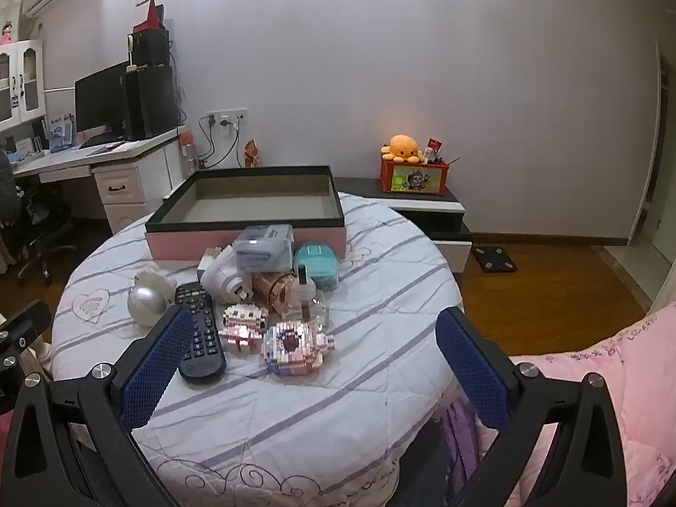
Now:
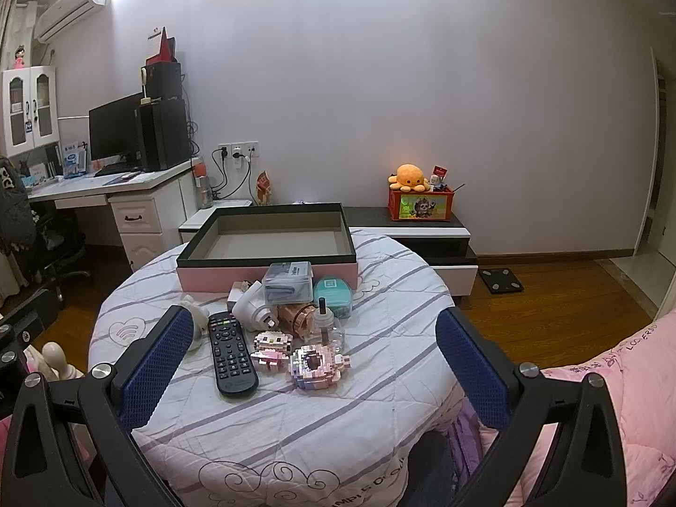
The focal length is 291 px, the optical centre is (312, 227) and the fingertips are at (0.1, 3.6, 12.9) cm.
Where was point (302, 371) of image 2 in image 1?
[277, 354]
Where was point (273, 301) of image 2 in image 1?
[247, 269]
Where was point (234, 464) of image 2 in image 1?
[195, 464]
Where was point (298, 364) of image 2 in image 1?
[272, 345]
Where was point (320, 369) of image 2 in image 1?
[299, 351]
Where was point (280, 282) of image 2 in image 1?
[255, 246]
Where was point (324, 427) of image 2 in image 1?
[303, 423]
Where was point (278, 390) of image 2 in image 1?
[249, 375]
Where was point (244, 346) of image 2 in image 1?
[212, 321]
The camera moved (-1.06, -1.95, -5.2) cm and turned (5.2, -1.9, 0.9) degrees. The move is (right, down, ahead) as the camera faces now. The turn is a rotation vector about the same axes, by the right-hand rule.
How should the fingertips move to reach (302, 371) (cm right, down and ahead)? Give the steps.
Same point in image 1: (277, 354)
Lens distortion: too large to triangulate
Estimated depth ≈ 27.3 cm
Right of the camera ≈ -1.0 cm
Down from the camera ≈ 14.9 cm
Offset = (right, down, depth) - fingertips = (-1.0, 14.9, 27.3) - (0.1, 3.6, 12.9) = (-1.1, 11.3, 14.4) cm
Between the fingers? no
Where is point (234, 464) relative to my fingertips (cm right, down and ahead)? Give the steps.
Same point in image 1: (195, 464)
Lens distortion: large, but it has little effect on this depth
Without the rotation = (195, 464) rotated by (-5.2, 1.9, -0.9) degrees = (201, 510)
Shift in y = 510 - 464 = 46 px
Pixels from centre = 510 - 227 = 283 px
Depth = (focal length * move down - pixels from centre * move ahead) / shift = (291 * (-1.95) - 283 * (-5.2)) / 46 = (-567.45 - (-1471.6)) / 46 = 904.15 / 46 = 19.7 cm
Right of the camera ≈ -7.3 cm
Down from the camera ≈ 22.3 cm
Offset = (right, down, depth) - fingertips = (-7.3, 22.3, 19.7) - (0.1, 3.6, 12.9) = (-7.4, 18.7, 6.8) cm
Between the fingers? no
